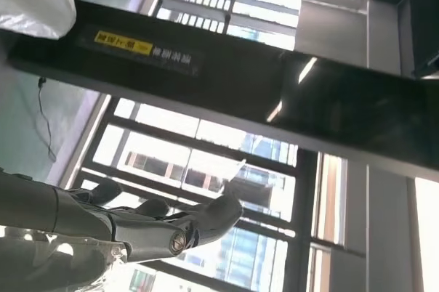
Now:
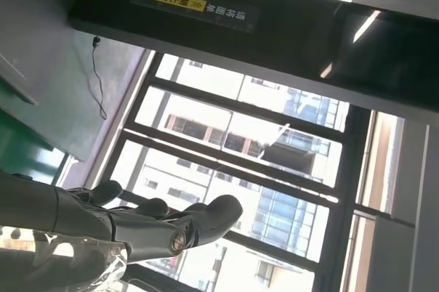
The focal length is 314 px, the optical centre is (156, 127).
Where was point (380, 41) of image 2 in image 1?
[318, 86]
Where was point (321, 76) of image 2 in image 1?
[267, 120]
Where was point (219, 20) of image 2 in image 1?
[165, 64]
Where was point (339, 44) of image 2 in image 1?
[281, 89]
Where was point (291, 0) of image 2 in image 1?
[234, 46]
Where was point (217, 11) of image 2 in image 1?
[163, 55]
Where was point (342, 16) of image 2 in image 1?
[284, 61]
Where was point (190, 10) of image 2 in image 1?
[136, 53]
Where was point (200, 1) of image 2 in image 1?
[147, 45]
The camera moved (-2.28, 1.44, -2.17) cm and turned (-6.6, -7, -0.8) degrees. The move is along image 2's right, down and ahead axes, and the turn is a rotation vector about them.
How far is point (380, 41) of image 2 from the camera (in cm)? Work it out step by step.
Same point in image 1: (318, 86)
Lens distortion: small
With the camera's turn undone = (318, 86) rotated by (6.6, 7, 0.8) degrees = (376, 47)
Disparity in y = 47 - 41 = 6 px, too small to triangulate
Depth ~ 46.6 cm
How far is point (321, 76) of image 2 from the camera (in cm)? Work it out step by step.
Same point in image 1: (267, 120)
Lens distortion: small
With the camera's turn undone = (267, 120) rotated by (6.6, 7, 0.8) degrees = (314, 84)
Disparity in y = 84 - 76 = 8 px, too small to triangulate
Depth ~ 46.5 cm
